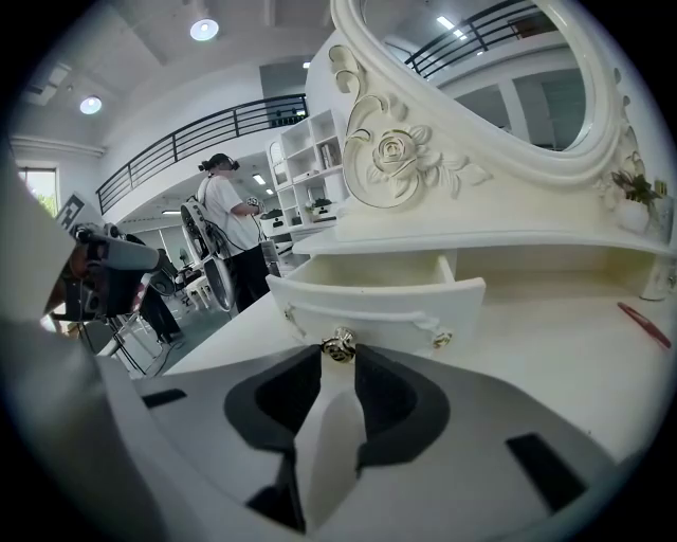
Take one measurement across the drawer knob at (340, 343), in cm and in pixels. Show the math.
True size ≈ 2.4 cm
Opposite edges: (332, 358), (349, 330)
Apparent size = √((349 − 332)² + (358 − 330)²) = 33 px
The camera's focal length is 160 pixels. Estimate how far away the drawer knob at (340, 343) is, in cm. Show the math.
Depth = focal length × true size / apparent size = 160 × 2.4 / 33 = 11.6 cm
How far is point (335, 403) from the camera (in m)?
0.095
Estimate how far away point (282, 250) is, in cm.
159.0
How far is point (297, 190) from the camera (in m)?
1.775
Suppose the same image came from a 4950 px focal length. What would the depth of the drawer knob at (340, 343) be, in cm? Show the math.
Depth = focal length × true size / apparent size = 4950 × 2.4 / 33 = 360.0 cm
